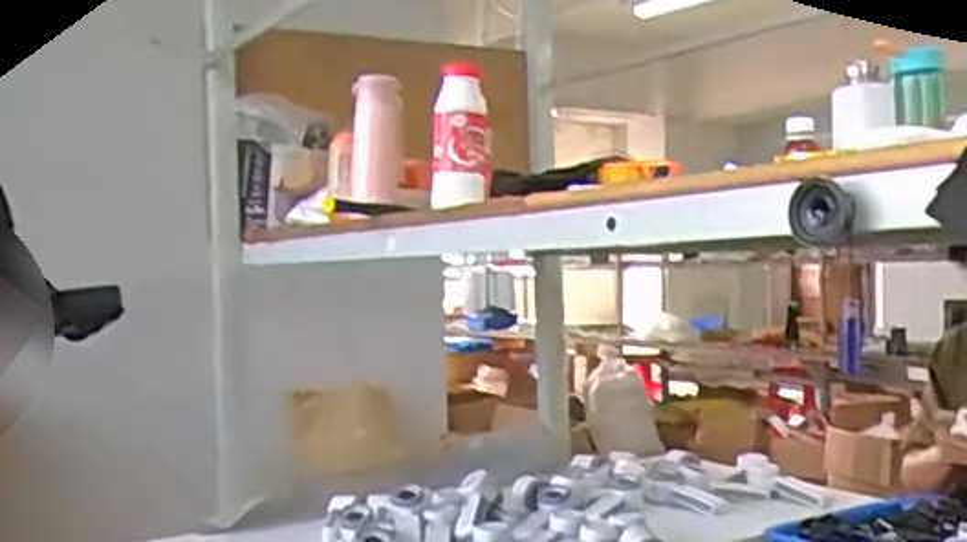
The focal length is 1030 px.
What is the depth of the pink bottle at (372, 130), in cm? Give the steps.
Edge pixels: (379, 73), (374, 203)
Real size: about 19.8 cm
Size in the image = sqrt((379 - 374)^2 + (203 - 73)^2) = 130 px
Distance = focal length * real size / size in the image = 1030 * 19.8 / 130 = 156.9 cm
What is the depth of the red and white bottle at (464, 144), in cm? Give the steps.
Edge pixels: (465, 62), (459, 205)
Real size: about 18.5 cm
Size in the image = sqrt((465 - 459)^2 + (205 - 62)^2) = 143 px
Distance = focal length * real size / size in the image = 1030 * 18.5 / 143 = 133.3 cm
